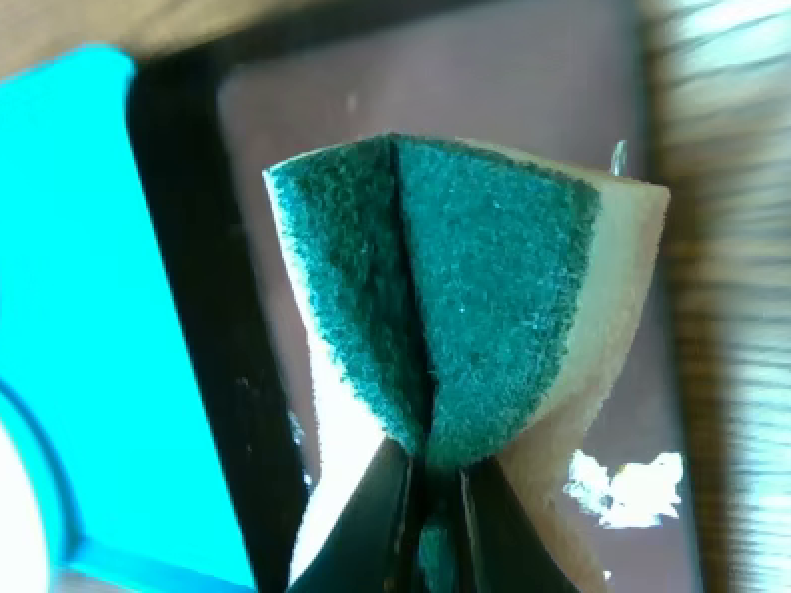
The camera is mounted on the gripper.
I need to point straight at the sponge near 471,249. How much left/right, how much up/down in cm? Right: 0.5 cm, then up: 3.2 cm
how much further does the gripper need to advance to be level with the sponge near 471,249
Use cm. 0.6 cm
